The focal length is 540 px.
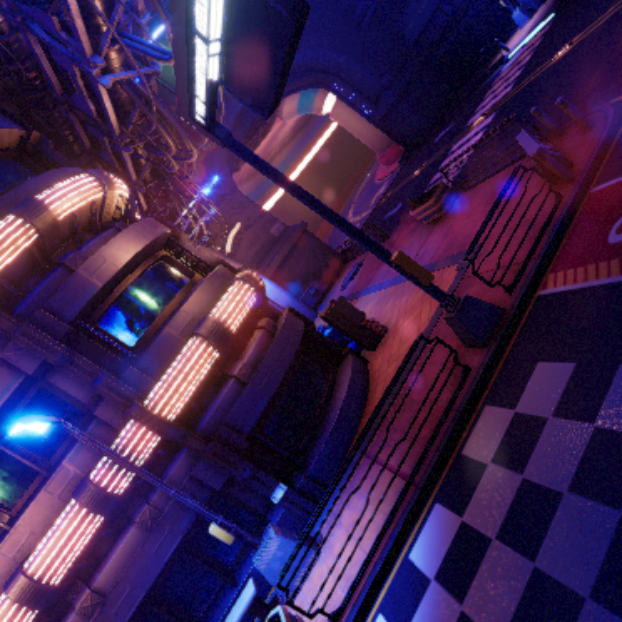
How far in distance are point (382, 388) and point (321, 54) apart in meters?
31.5

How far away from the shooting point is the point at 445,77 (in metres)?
38.5

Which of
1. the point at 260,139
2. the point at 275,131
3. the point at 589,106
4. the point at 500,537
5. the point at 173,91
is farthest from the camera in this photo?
the point at 275,131

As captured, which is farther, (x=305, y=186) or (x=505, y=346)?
(x=305, y=186)

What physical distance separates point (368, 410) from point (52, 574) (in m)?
7.36

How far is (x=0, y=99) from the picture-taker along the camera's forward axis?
18.8 metres

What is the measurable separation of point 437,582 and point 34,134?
49.1ft

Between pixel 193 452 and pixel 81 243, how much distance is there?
18.6 ft

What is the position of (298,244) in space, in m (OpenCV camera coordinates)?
(-0.70, -4.54, 35.40)

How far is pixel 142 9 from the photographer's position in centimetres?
1362

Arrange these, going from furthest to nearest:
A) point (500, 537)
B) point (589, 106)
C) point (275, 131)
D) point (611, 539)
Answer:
1. point (275, 131)
2. point (589, 106)
3. point (500, 537)
4. point (611, 539)

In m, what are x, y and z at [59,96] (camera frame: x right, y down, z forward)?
(-8.17, -7.13, 17.74)

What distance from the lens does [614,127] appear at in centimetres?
1089

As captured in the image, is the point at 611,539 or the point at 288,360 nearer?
the point at 611,539

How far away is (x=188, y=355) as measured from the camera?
12.3 metres

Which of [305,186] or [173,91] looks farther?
[305,186]

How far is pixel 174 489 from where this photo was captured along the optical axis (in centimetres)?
1163

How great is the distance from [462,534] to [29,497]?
9.35 m

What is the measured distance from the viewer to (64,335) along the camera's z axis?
40.3 ft

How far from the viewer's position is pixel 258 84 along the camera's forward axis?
698 cm

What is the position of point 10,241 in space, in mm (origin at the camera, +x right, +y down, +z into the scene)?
(-6225, -1541, 11811)

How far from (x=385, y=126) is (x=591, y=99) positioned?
3066 cm

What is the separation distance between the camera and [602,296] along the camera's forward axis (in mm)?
8041
